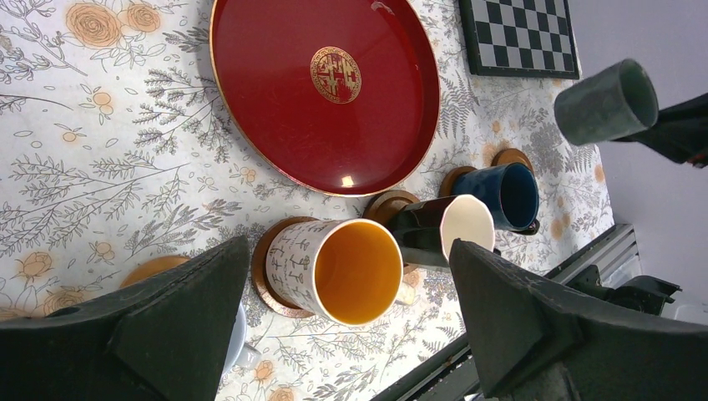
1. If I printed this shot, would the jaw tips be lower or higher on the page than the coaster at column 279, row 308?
Higher.
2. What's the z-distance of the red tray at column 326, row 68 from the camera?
43.0 cm.
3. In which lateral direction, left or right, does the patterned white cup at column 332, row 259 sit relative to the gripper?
Left.
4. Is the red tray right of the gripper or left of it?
Left.
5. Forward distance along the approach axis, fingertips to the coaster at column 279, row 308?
7.6 cm.
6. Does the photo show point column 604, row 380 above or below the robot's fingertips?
Below.
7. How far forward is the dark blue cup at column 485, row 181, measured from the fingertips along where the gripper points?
24.5 cm.
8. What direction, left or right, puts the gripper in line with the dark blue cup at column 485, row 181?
Right.
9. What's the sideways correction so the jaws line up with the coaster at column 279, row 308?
Left by 7.8 cm.
